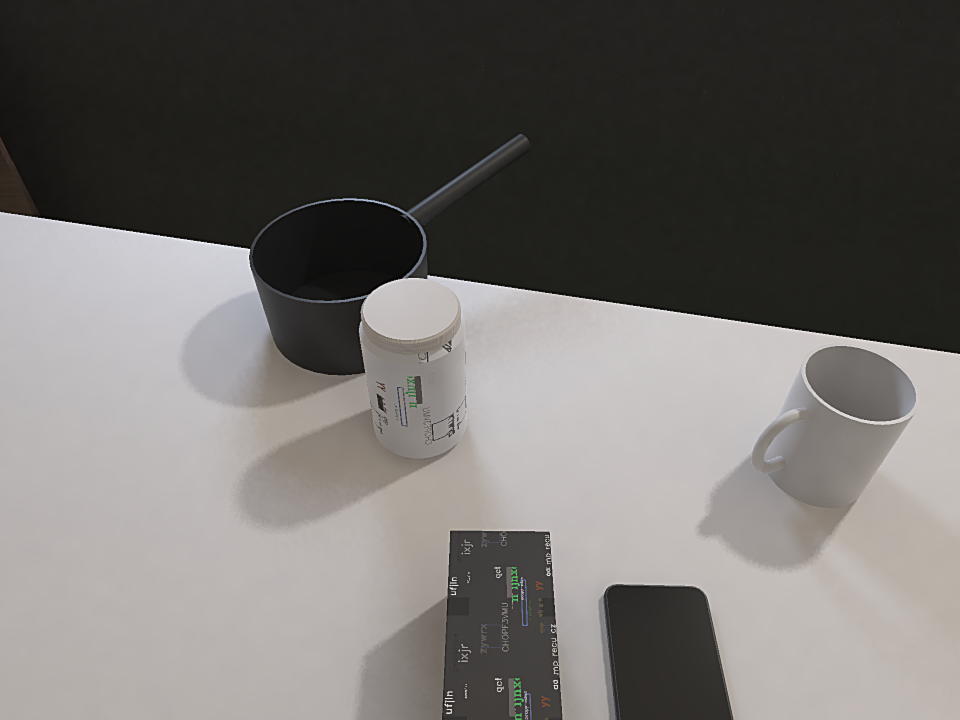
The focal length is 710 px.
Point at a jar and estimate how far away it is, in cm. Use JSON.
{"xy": [415, 366], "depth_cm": 53.6}
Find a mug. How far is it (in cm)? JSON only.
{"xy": [832, 439], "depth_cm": 53.7}
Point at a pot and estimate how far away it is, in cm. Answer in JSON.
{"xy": [348, 264], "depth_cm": 80.0}
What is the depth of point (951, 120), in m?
0.851
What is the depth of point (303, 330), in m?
0.657
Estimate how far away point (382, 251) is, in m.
0.782
